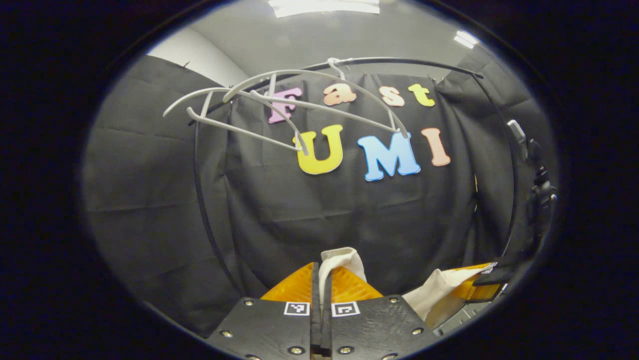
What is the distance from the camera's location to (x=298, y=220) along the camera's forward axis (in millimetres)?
812

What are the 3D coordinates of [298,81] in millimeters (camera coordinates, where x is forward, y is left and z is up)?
(1030, 158, 900)

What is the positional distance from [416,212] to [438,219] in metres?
0.147

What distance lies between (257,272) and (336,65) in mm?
1146

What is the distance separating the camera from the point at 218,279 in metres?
0.597

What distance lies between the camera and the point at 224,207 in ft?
2.781

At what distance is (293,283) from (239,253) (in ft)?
3.165

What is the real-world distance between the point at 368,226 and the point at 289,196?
1.469 feet

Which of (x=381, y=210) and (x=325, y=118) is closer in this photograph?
(x=381, y=210)

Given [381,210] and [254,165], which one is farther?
[254,165]

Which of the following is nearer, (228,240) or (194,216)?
(194,216)

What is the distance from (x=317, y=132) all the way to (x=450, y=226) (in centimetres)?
96.3

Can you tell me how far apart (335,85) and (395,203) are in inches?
38.05

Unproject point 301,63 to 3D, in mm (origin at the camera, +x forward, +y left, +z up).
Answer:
(1671, 241, 1916)

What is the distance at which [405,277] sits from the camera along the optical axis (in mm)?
618

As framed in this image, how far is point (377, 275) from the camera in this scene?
2.165 ft

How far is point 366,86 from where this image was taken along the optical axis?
2.925 ft

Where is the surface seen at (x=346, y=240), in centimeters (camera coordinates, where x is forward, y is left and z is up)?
(74.0, -14.2, -32.9)

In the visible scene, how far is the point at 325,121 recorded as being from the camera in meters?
0.896

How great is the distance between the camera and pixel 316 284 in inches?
3.77

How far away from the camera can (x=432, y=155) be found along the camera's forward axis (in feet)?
2.287
